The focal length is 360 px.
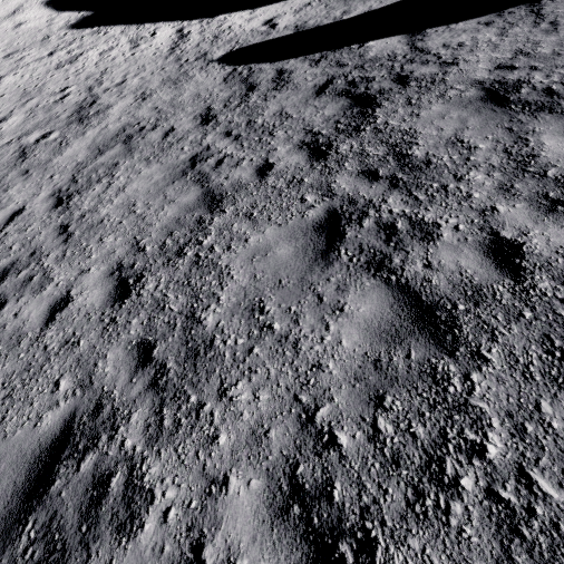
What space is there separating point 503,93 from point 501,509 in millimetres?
6530

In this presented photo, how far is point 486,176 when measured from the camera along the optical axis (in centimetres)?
481

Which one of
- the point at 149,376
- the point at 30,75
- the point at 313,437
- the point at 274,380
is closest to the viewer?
the point at 313,437

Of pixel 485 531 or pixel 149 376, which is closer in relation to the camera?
pixel 485 531

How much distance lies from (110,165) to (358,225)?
6.64m

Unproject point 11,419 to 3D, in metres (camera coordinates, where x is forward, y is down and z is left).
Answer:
(3.98, 1.54, 3.06)

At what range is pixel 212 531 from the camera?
283 cm

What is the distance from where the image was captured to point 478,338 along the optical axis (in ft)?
10.9

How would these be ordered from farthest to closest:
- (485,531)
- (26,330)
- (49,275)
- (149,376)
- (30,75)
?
(30,75)
(49,275)
(26,330)
(149,376)
(485,531)

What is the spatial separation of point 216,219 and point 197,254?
0.83 metres

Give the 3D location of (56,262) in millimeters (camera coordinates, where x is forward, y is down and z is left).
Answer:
(5975, -351, 3947)

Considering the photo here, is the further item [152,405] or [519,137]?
[519,137]

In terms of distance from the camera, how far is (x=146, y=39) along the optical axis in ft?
54.3

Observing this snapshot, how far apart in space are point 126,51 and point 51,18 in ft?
32.4

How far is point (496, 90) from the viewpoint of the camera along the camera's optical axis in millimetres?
6362

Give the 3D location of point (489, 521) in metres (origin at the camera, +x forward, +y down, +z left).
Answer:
(2.50, 1.51, -1.32)

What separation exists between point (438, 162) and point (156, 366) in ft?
15.7

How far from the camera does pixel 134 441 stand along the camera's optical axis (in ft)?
11.4

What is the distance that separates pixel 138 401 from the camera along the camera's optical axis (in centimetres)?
375

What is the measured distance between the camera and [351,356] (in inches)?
138

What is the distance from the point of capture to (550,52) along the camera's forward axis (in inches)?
270

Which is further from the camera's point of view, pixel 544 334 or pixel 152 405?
pixel 152 405

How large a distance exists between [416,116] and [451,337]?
15.7 feet
